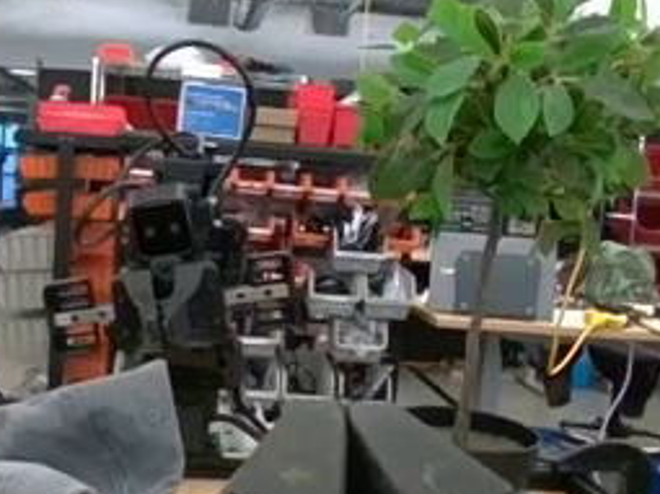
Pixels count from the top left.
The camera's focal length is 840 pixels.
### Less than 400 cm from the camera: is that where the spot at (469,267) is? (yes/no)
Yes.

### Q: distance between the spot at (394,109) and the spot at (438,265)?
Approximately 200.2 cm.

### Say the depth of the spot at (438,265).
Approximately 254.7 cm.

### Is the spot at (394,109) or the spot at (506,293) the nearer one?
The spot at (394,109).

